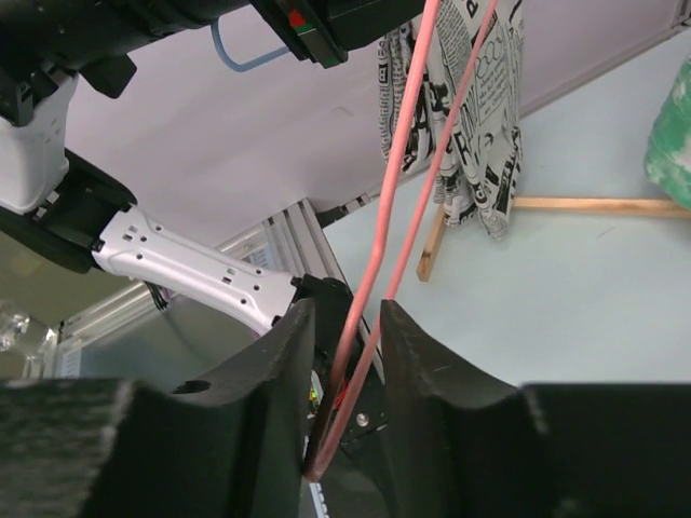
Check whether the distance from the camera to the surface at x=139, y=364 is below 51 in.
Yes
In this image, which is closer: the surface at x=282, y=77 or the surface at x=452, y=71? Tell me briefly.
Closer: the surface at x=452, y=71
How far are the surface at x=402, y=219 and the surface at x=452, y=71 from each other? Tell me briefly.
About 11.3 in.
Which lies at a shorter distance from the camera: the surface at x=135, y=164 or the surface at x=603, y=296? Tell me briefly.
the surface at x=603, y=296
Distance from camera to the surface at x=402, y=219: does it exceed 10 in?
Yes
